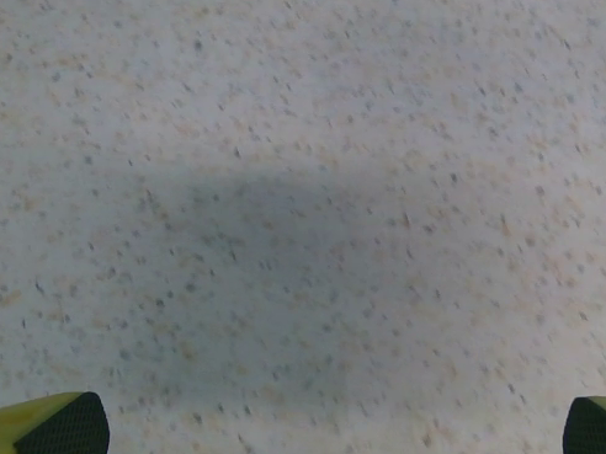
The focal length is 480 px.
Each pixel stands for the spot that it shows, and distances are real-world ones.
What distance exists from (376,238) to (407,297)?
26 millimetres

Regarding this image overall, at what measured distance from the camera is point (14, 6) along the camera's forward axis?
0.23 m

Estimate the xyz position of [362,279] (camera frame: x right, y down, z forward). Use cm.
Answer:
(2.3, 2.0, 18.3)

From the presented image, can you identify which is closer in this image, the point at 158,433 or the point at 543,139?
the point at 158,433

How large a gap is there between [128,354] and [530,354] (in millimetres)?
148

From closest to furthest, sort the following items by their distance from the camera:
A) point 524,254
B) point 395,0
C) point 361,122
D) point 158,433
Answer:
point 158,433 → point 524,254 → point 361,122 → point 395,0

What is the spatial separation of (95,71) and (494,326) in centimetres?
19.9

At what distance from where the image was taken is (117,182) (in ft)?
0.65

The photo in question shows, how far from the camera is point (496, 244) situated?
0.19 meters

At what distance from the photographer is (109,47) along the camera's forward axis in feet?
0.72

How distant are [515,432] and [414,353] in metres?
0.04

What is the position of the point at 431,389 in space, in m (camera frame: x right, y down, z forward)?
(0.047, 0.059, 0.169)

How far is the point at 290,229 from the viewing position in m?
0.19

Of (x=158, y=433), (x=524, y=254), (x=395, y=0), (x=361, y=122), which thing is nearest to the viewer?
(x=158, y=433)

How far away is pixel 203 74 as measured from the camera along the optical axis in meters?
0.22

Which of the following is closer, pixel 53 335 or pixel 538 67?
pixel 53 335

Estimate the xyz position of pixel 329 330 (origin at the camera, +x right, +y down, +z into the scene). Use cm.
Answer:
(1.0, 3.8, 17.6)

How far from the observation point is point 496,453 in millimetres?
161

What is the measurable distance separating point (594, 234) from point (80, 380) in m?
0.20

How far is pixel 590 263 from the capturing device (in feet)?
0.61

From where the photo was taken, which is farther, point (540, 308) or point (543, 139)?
point (543, 139)

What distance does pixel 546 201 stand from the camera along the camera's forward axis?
194mm

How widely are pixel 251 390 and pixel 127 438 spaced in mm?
45
